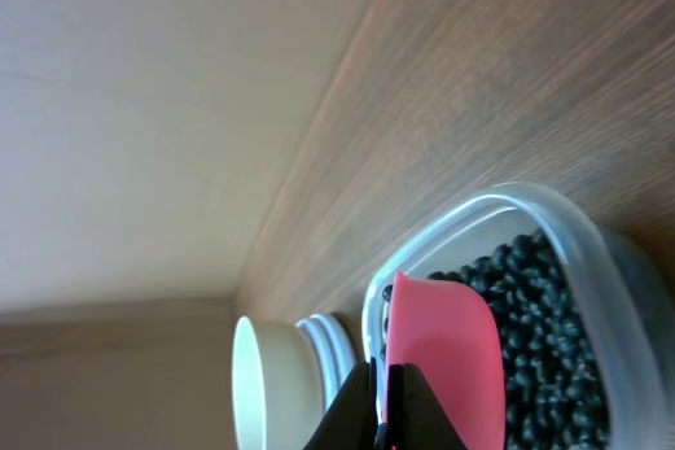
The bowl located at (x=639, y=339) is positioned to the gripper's right.
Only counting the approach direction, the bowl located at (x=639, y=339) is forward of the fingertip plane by 22 mm.
